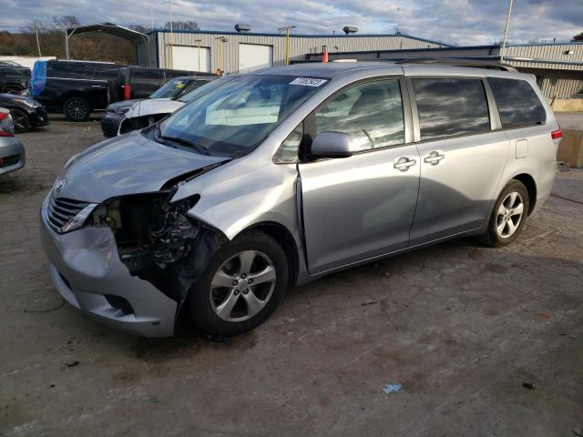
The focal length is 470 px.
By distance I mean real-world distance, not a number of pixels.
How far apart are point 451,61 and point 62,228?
11.9 feet

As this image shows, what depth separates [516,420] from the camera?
98.7 inches

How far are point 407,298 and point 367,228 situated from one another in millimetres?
713

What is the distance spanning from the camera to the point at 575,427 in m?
2.48

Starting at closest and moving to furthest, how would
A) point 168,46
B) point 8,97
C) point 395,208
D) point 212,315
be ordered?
1. point 212,315
2. point 395,208
3. point 8,97
4. point 168,46

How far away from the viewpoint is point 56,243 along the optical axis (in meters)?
2.96

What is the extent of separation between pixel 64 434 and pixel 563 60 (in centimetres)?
4137

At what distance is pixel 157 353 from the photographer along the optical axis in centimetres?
298

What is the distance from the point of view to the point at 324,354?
3.01 m

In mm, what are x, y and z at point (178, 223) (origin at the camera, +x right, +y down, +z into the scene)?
(-690, 30, 2854)

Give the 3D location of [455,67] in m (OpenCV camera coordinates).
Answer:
(1.52, -1.39, 4.33)

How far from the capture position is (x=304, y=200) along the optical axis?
10.4 feet

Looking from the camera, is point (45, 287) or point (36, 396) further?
point (45, 287)

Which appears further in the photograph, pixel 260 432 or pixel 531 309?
pixel 531 309

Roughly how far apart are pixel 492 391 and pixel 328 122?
2.03 meters

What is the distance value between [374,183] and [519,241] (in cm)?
261

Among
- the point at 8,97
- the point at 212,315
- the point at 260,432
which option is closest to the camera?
the point at 260,432

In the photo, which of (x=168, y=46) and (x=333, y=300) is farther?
(x=168, y=46)

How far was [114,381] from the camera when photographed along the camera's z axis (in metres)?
2.70

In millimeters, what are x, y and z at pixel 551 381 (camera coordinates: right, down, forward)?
(1581, 988, 2850)

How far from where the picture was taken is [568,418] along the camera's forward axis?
2543 millimetres

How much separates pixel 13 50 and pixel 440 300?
65703 millimetres

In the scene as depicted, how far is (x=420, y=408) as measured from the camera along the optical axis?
2.57 meters
